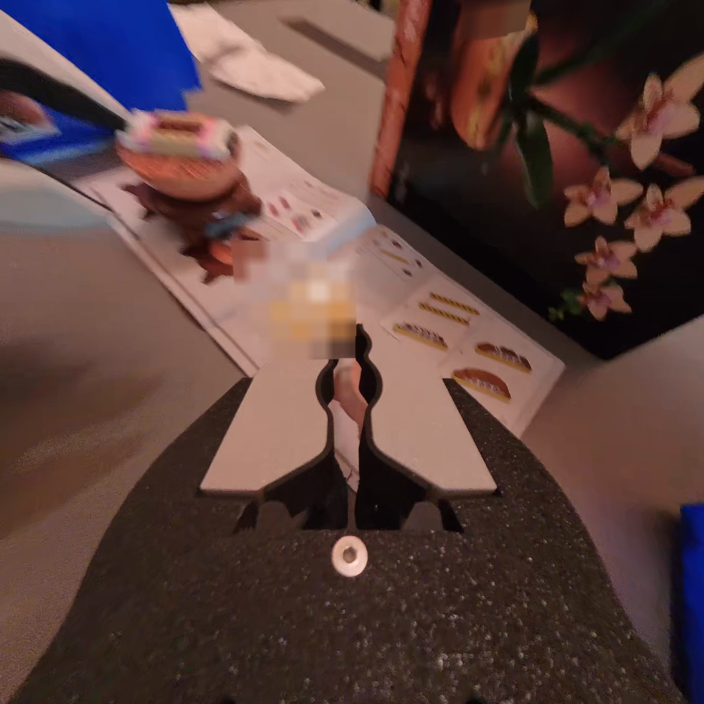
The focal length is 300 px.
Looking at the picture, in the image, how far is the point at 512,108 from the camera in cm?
17.7

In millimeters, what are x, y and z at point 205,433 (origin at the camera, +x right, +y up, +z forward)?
(-38, -21, 76)

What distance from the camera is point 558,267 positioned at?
210 mm

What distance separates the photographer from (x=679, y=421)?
0.212 metres

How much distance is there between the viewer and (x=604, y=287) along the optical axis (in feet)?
0.644

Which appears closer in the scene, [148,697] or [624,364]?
[148,697]

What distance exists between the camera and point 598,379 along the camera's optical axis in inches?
8.71

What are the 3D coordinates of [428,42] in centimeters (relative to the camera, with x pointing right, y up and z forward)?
(4.9, 19.7, 18.9)

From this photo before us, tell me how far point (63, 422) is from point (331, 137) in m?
0.357

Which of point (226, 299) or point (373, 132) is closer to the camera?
point (226, 299)

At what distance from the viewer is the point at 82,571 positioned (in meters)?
0.138

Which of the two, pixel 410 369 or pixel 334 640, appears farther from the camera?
pixel 410 369

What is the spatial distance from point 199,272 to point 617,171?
27.0 cm

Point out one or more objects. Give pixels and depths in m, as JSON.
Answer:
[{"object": "grey table", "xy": [95, 362], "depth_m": 0.185}, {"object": "open instruction booklet", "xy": [495, 343], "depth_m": 0.227}]

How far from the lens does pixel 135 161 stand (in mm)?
197

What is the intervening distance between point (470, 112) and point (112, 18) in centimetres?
27.4

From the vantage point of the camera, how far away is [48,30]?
0.208 metres

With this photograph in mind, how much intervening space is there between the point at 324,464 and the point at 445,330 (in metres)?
0.180
